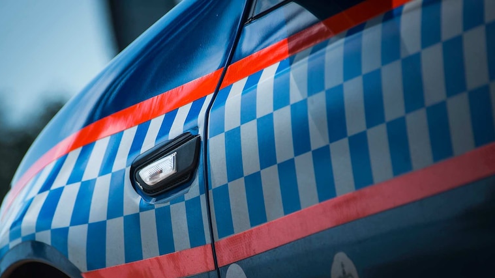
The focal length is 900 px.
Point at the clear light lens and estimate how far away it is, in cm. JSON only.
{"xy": [159, 170], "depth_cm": 141.6}
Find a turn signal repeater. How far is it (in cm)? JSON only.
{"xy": [166, 166], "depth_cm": 140.9}
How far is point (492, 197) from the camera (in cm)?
109.4
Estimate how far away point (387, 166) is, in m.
1.16
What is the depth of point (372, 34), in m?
1.21
